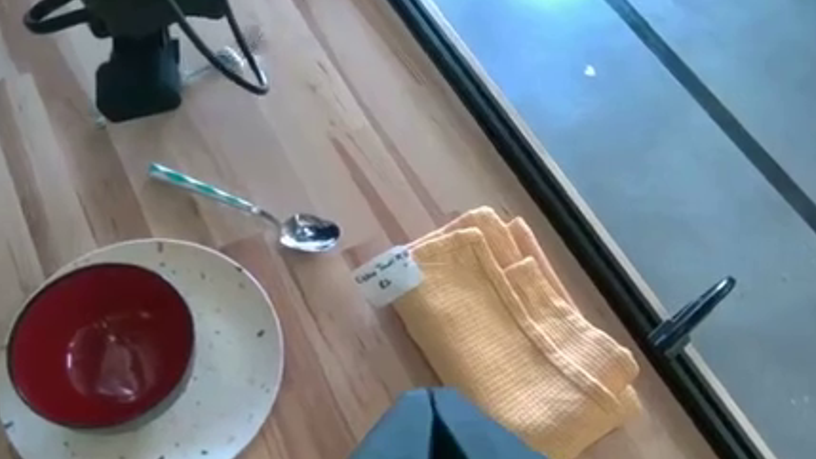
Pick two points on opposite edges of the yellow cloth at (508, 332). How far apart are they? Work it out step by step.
Real size ≈ 19.6 cm
Edges: (429, 235), (596, 440)
Size in the image = √((596 - 429)² + (440 - 235)²) = 264 px
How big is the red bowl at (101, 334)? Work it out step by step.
Real size ≈ 10.6 cm
Edges: (60, 279), (142, 415)
Size in the image = √((142 - 60)² + (415 - 279)²) = 159 px
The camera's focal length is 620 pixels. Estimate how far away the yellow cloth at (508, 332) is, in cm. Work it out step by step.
Distance = focal length × real size / size in the image = 620 × 19.6 / 264 = 46.0 cm
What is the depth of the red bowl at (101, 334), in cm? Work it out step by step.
Distance = focal length × real size / size in the image = 620 × 10.6 / 159 = 41.3 cm
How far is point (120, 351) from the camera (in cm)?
43.6
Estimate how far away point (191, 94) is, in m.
0.583
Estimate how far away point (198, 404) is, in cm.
45.0
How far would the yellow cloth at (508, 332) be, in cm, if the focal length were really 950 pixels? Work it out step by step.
Distance = focal length × real size / size in the image = 950 × 19.6 / 264 = 70.5 cm
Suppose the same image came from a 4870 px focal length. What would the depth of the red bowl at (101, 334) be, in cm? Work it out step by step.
Distance = focal length × real size / size in the image = 4870 × 10.6 / 159 = 324.7 cm
